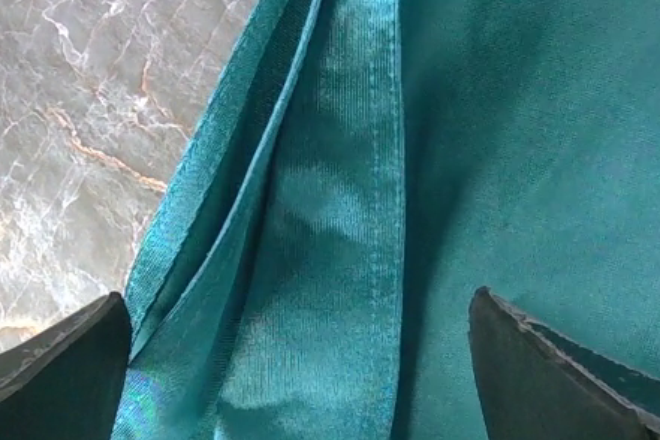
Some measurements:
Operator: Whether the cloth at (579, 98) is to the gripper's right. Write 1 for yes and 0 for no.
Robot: 1
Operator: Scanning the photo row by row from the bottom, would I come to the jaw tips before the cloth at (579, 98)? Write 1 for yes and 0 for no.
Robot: 1
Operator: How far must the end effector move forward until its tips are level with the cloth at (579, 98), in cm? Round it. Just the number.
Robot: 5
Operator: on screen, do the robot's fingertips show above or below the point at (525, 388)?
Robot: above
